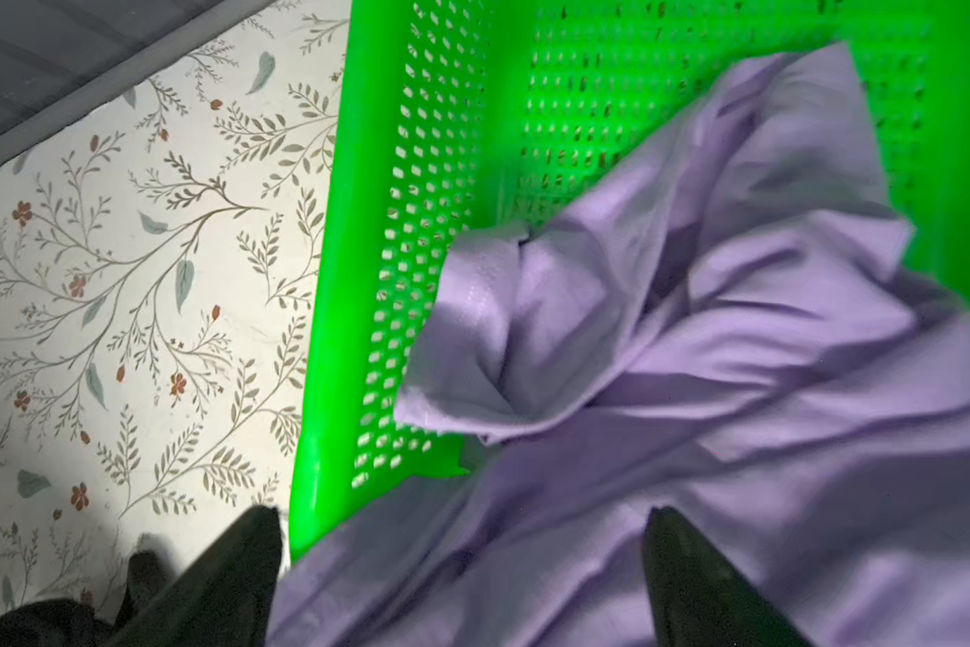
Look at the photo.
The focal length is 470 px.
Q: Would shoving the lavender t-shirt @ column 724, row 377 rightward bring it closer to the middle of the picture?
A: no
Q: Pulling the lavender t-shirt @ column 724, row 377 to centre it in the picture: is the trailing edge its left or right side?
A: right
